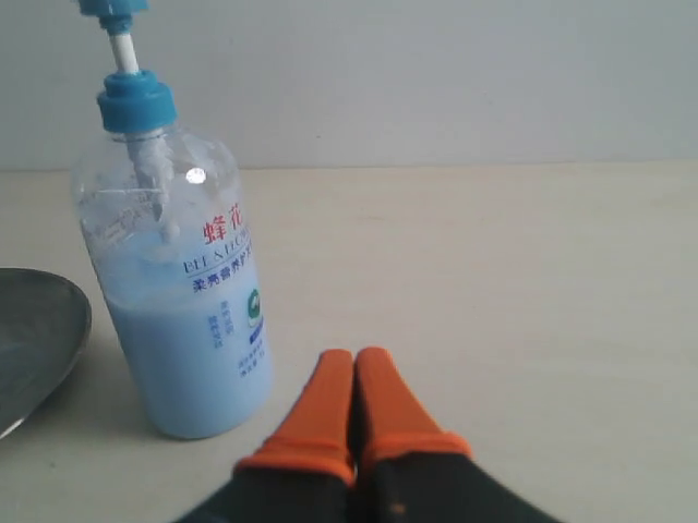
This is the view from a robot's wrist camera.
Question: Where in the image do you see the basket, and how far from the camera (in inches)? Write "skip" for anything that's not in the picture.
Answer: skip

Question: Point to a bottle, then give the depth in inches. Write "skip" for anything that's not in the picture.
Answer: [180, 294], 11 inches

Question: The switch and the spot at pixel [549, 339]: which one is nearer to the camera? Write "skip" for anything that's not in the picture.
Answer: skip

